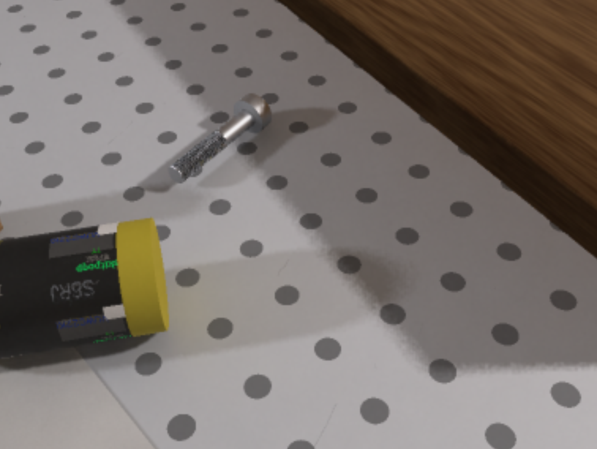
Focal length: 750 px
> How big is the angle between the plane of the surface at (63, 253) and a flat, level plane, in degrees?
7
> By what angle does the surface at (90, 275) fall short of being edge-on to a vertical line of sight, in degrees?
56
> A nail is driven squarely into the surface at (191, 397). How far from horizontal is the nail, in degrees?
90
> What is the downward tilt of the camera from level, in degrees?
46
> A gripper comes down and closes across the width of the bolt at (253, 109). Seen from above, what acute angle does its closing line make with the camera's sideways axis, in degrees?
38
